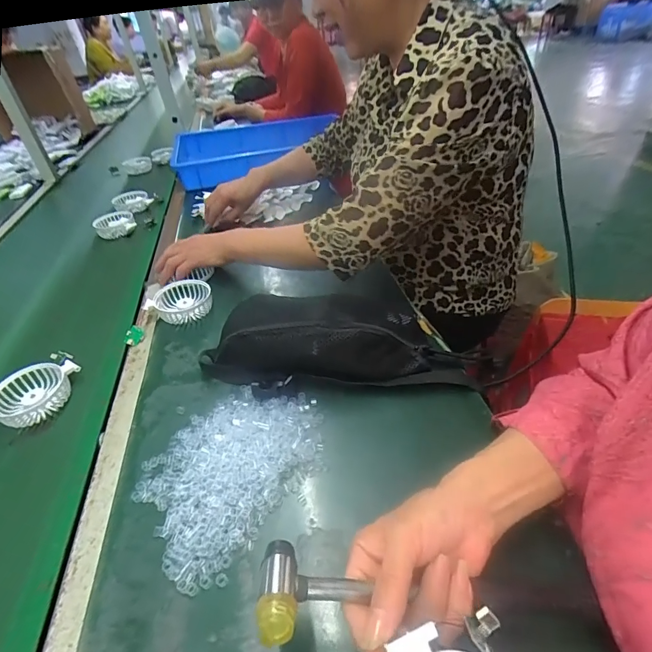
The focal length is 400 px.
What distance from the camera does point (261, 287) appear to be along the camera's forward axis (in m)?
0.723

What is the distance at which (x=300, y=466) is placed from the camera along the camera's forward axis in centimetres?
41.0

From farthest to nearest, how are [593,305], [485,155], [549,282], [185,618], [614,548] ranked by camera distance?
[549,282]
[593,305]
[485,155]
[185,618]
[614,548]

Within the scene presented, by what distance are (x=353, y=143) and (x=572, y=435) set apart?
27.56 inches

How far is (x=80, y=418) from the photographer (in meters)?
0.498

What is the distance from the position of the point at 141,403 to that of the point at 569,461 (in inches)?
18.38

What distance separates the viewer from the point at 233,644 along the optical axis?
0.994ft

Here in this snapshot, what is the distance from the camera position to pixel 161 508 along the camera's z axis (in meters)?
0.387

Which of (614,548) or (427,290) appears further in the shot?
(427,290)

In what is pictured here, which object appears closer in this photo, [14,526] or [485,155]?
[14,526]

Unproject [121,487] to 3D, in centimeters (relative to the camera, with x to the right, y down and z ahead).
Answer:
(-21.0, 16.6, 40.8)

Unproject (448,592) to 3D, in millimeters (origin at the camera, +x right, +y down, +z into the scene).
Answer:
(79, 172, 256)

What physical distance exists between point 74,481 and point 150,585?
0.524 ft

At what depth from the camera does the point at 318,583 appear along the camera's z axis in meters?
0.260

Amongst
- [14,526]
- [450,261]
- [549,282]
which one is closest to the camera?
[14,526]

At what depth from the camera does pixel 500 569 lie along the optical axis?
339 mm

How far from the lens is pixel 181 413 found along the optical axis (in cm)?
48.0

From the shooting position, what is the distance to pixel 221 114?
1743mm

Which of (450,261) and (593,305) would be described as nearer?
(450,261)

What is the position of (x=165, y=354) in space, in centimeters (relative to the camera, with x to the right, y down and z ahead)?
(-23.1, 4.1, 57.3)

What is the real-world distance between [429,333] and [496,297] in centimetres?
29.2

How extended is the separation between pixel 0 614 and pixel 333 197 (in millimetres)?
956

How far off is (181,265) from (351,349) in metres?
0.384
